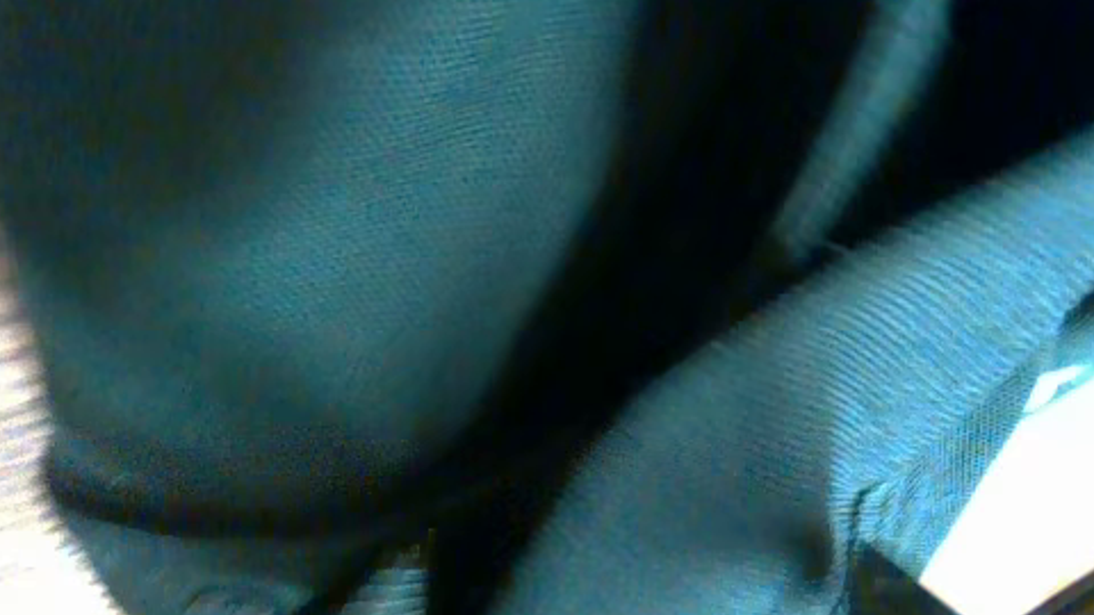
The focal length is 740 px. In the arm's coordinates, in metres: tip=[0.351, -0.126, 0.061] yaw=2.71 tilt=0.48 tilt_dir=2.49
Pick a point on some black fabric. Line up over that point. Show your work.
Black fabric: at (580, 222)
Where the gripper would land: (502, 347)
Offset right in the image ~ 0.017 m
Offset up in the image ~ 0.020 m
Image right, in the arm's axes = (cos(yaw), sin(yaw)) = (cos(2.71), sin(2.71)) = (-0.908, 0.418)
Image up, in the arm's axes = (-sin(yaw), cos(yaw)) = (-0.418, -0.908)
Move = offset right * image right + offset up * image up = 0.017 * (-0.908, 0.418) + 0.020 * (-0.418, -0.908) = (-0.024, -0.011) m
Goal = tip + move = (0.351, -0.126) + (-0.024, -0.011) = (0.327, -0.137) m
Distance to move = sqrt((-0.024)**2 + (-0.011)**2) = 0.026 m
Already lined up (within 0.02 m)? 0.026 >= 0.02, so no
